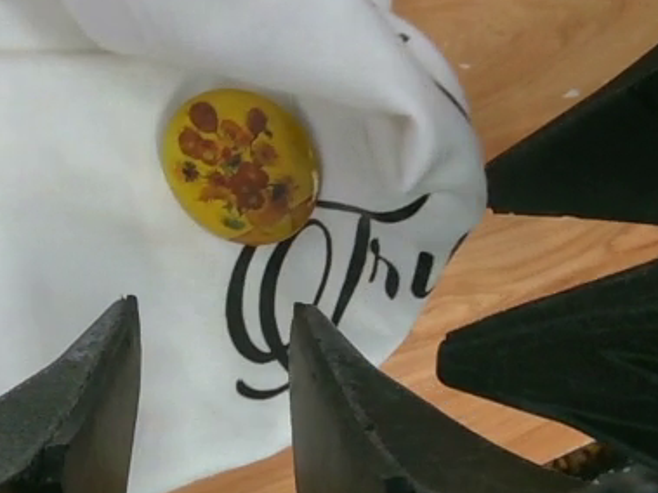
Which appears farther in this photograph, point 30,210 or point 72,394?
point 30,210

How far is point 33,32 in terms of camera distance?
0.193 m

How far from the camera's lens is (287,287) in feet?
0.650

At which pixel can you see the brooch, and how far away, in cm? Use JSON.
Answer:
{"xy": [242, 167], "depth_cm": 19.1}

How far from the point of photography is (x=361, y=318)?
0.652ft

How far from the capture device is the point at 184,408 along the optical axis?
192mm

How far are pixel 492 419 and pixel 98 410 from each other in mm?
236

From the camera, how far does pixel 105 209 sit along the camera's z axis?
19.1 cm

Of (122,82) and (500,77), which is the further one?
(500,77)

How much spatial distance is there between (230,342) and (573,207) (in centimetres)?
9.6

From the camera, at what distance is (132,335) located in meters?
0.131

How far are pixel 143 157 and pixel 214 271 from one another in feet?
0.117

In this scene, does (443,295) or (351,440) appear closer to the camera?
(351,440)

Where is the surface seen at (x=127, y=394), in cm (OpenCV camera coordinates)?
(-3.3, 2.4, 12.0)

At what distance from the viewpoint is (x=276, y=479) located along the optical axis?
276 millimetres

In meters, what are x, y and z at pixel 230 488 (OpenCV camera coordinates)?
(-0.036, 0.088, 0.271)

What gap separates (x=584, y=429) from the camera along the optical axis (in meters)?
0.162

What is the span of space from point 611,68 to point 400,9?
91mm
